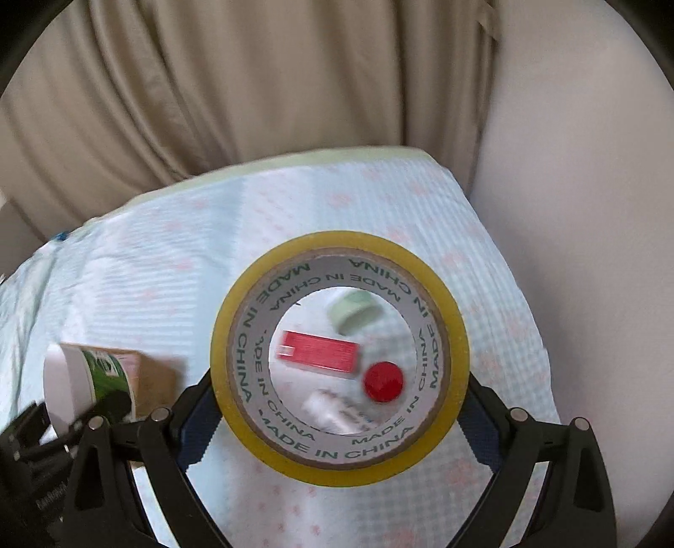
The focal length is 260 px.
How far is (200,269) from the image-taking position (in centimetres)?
45.8

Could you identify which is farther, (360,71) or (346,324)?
(360,71)

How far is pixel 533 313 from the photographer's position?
1.606ft

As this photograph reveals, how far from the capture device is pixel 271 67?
18.47 inches

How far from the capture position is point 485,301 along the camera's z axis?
37.4cm

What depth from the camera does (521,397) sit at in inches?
11.07

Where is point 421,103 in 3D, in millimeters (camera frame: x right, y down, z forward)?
(246, -518, 581)

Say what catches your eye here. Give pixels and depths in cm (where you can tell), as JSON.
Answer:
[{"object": "pale wall", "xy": [590, 211]}, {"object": "green jar", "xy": [354, 314], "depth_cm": 34.1}, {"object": "white bottle", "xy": [333, 411], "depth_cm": 26.7}, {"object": "tape roll", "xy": [339, 358], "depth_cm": 31.3}, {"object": "red box", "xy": [320, 350], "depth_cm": 32.0}, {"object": "red cap", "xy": [383, 382], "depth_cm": 28.9}]

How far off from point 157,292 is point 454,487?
1.997 ft

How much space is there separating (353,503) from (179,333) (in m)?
0.381

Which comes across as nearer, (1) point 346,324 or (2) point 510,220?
(1) point 346,324

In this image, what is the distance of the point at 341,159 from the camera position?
24.15 inches

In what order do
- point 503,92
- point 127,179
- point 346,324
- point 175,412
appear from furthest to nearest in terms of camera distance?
point 127,179 > point 503,92 > point 346,324 > point 175,412

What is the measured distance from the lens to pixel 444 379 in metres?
0.085

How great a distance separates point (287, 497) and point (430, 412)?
29.8 centimetres

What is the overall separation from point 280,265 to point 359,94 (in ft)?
2.298

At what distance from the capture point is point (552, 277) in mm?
432

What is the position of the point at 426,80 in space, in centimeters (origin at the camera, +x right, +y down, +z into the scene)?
(25.1, -56.6, 52.2)
